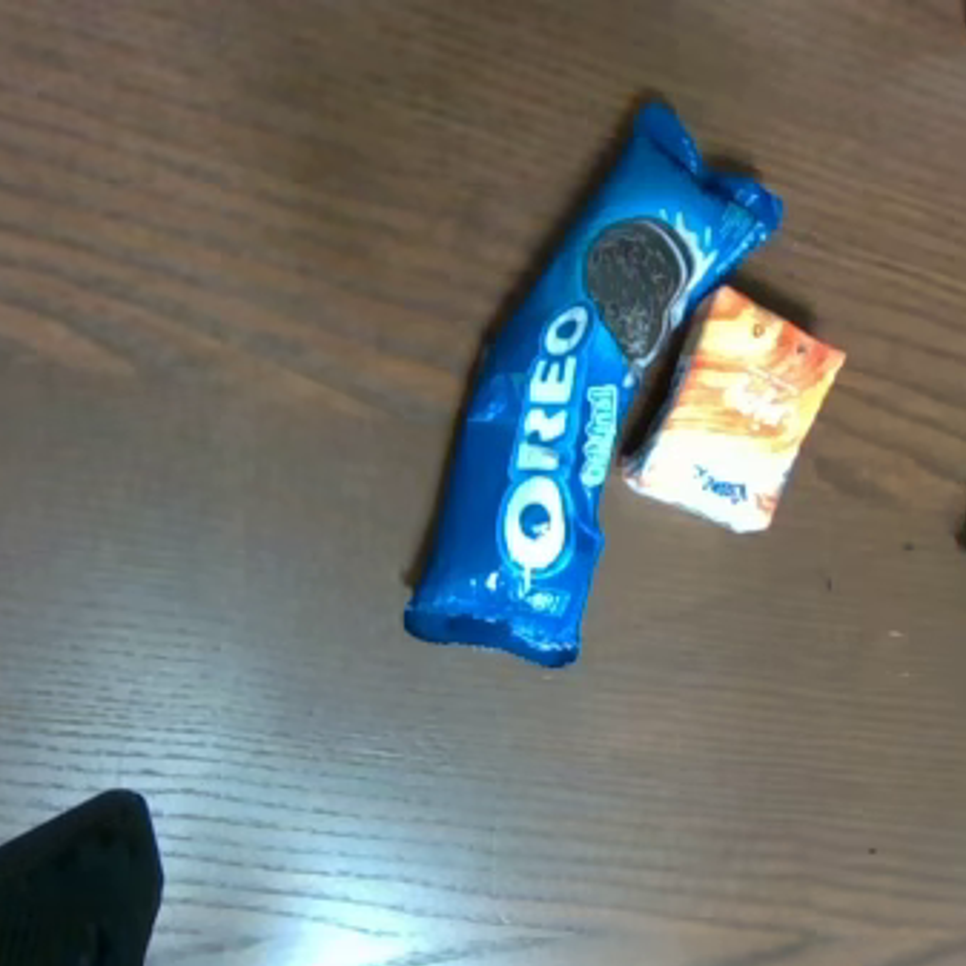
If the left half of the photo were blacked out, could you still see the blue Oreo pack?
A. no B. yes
B. yes
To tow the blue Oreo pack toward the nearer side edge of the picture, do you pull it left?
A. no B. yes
A. no
